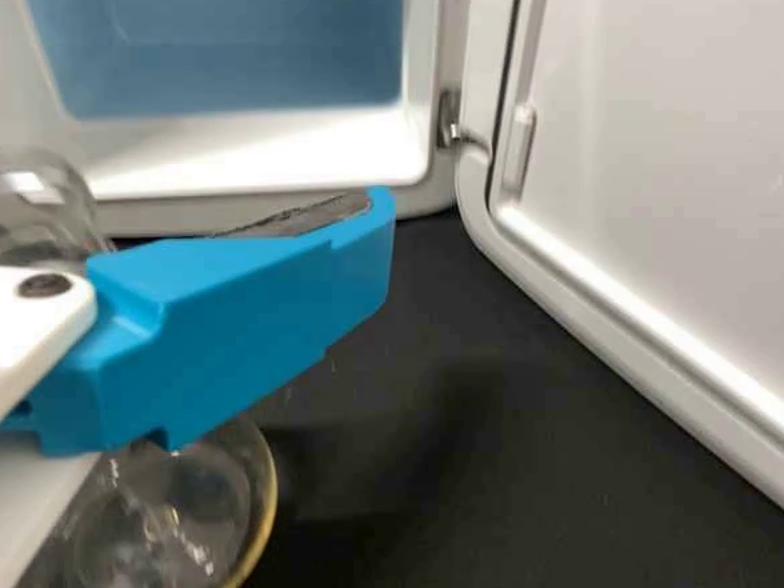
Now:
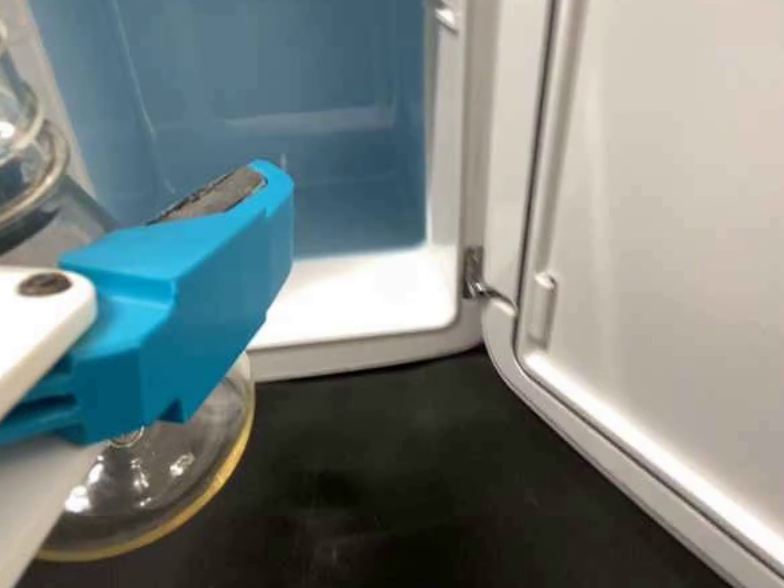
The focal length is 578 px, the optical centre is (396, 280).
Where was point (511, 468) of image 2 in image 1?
[475, 324]
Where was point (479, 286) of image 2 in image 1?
[454, 130]
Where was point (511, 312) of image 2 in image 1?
[486, 160]
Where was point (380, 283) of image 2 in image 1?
[349, 139]
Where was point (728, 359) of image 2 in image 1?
[717, 180]
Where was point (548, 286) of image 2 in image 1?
[527, 120]
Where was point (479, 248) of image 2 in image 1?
[456, 91]
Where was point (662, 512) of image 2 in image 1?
[627, 362]
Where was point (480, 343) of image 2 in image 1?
[452, 201]
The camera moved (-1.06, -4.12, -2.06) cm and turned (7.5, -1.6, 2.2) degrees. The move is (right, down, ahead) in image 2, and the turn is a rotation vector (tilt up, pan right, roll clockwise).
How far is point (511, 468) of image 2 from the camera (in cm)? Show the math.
In image 1: (475, 324)
Lens distortion: small
With the camera's turn undone = (475, 324) rotated by (-7.5, 1.6, -2.2) degrees = (496, 398)
Shift in y = 398 - 468 = -70 px
Pixels from centre = 398 - 280 = 118 px
Depth = (focal length × move down - pixels from centre × move ahead) / shift = (578 × (-4.12) - 118 × (-2.06)) / (-70) = (-2381.36 - (-243.08)) / (-70) = -2138.28 / (-70) = 30.5 cm
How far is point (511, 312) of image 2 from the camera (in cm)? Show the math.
In image 1: (486, 160)
Lens distortion: small
With the camera's turn undone = (486, 160) rotated by (-7.5, 1.6, -2.2) degrees = (498, 233)
Shift in y = 233 - 312 = -79 px
Pixels from centre = 233 - 280 = -47 px
Depth = (focal length × move down - pixels from centre × move ahead) / shift = (578 × (-4.12) - (-47) × (-2.06)) / (-79) = (-2381.36 - 96.82) / (-79) = -2478.18 / (-79) = 31.4 cm
